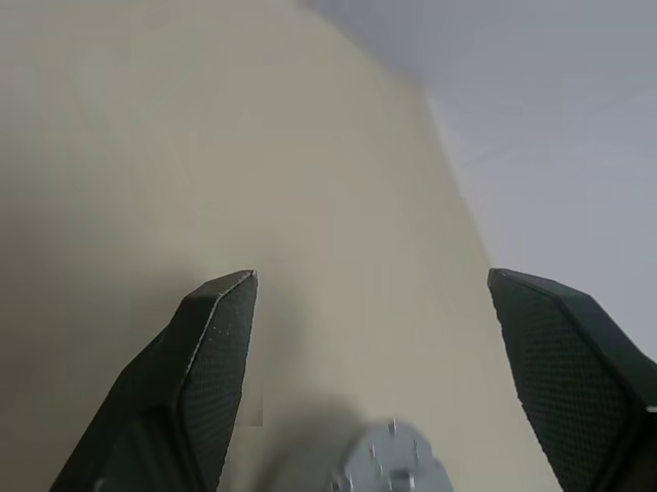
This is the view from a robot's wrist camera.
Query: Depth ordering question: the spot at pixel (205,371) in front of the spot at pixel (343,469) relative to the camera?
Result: yes
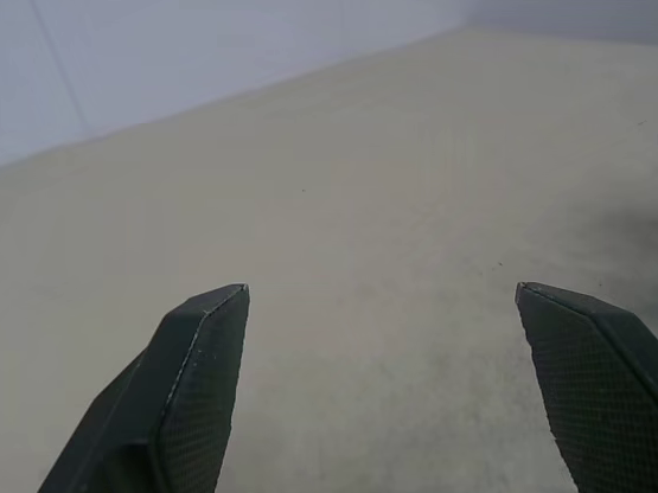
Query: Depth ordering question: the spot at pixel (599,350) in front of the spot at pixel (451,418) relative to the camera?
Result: yes
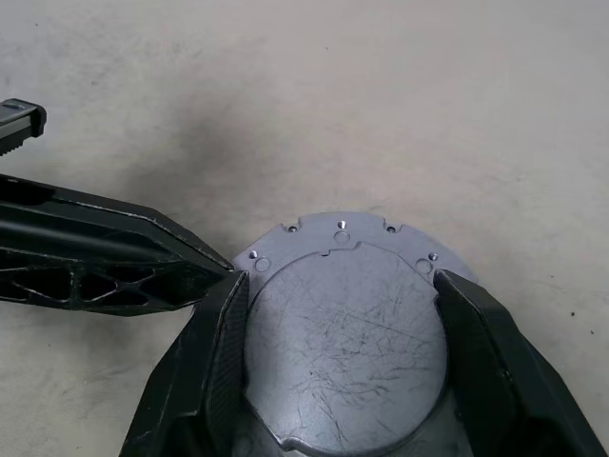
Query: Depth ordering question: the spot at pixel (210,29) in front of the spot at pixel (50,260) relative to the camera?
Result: no
